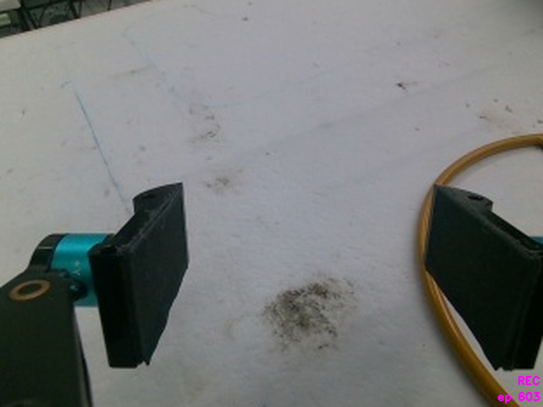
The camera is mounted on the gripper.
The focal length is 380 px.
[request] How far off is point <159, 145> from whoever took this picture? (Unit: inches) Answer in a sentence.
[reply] The depth at point <159, 145> is 8.4 inches.
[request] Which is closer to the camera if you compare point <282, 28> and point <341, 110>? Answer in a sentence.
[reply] Between point <282, 28> and point <341, 110>, the lens is nearest to point <341, 110>.
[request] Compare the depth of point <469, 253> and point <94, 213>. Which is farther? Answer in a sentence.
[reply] Of point <469, 253> and point <94, 213>, the camera is farther from point <94, 213>.
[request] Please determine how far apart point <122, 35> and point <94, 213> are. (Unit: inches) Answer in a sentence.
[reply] Going straight from point <122, 35> to point <94, 213> covers 8.4 inches.
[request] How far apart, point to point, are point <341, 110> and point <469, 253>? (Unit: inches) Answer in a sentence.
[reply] The Euclidean distance from point <341, 110> to point <469, 253> measures 6.2 inches.
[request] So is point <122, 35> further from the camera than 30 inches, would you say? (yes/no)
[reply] No
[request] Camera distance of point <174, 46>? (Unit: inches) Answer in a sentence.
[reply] The depth at point <174, 46> is 12.0 inches.
